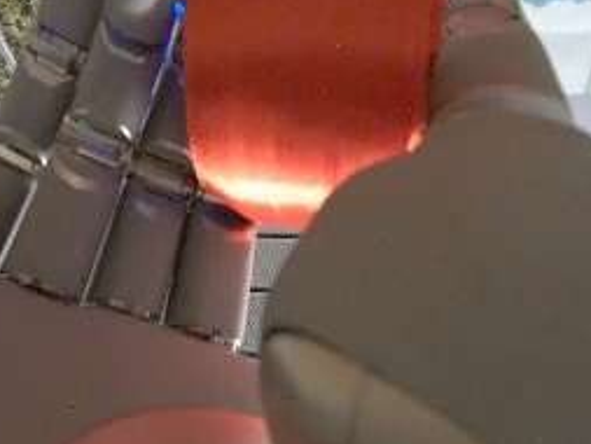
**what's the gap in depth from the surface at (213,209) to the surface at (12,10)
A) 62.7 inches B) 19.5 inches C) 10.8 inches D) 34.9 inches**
B

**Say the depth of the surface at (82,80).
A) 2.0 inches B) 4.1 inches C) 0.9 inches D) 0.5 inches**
B

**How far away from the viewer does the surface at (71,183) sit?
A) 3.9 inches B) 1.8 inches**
A

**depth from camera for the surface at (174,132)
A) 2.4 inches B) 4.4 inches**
B

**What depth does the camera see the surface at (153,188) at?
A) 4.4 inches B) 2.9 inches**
A

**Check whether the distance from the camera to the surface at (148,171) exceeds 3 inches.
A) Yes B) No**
A

